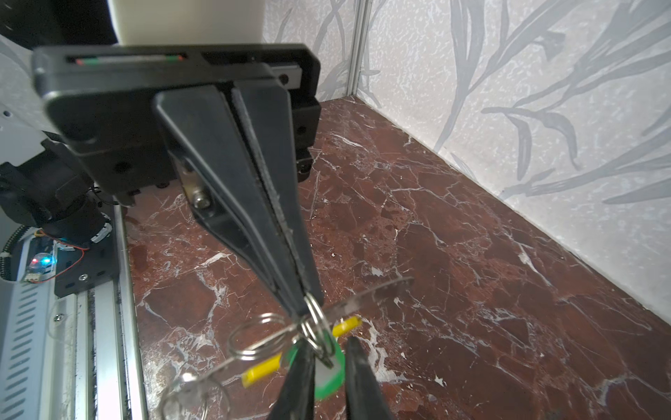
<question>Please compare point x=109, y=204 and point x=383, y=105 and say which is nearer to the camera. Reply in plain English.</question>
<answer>Point x=109, y=204 is nearer the lens.</answer>
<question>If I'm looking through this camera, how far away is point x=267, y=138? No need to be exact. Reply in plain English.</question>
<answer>Close to 9 centimetres.</answer>
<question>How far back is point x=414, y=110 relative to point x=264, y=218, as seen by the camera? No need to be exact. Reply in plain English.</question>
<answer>Approximately 62 centimetres.</answer>
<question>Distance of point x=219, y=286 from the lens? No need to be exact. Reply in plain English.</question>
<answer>Estimated at 36 centimetres.</answer>
